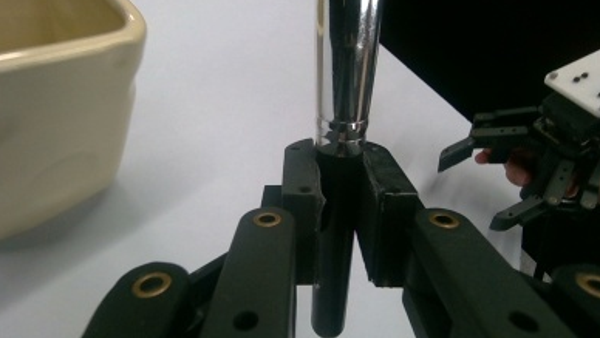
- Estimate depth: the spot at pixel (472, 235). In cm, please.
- About 6.8 cm.
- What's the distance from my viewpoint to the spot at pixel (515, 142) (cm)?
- About 31.5 cm.
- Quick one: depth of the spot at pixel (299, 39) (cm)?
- About 41.4 cm.
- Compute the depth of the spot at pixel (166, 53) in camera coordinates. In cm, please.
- About 28.8 cm.
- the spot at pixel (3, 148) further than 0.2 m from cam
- Nope.
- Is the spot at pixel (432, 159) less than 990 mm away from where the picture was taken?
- Yep.
